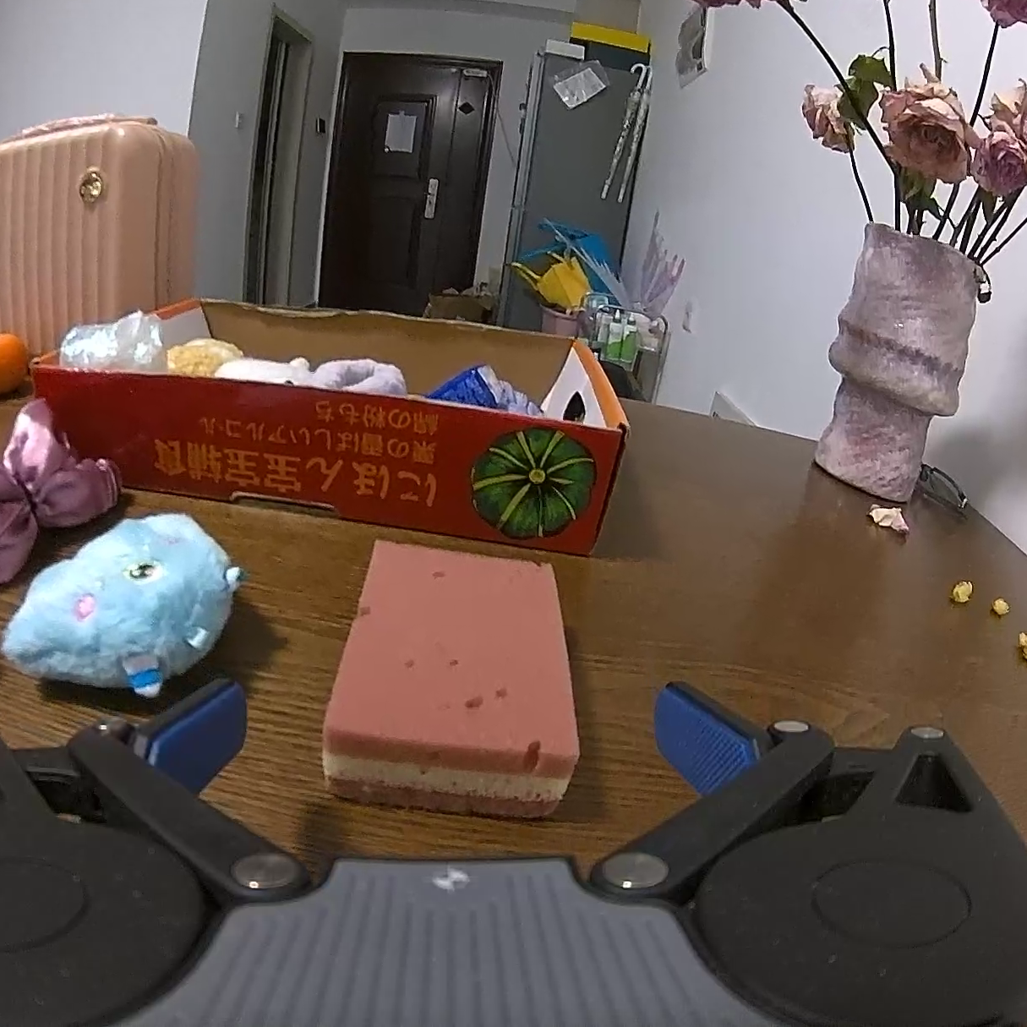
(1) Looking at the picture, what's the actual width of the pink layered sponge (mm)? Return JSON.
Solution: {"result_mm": 69}
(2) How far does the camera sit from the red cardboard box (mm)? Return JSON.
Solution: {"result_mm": 298}
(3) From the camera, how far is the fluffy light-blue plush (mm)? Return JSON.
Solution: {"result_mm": 177}
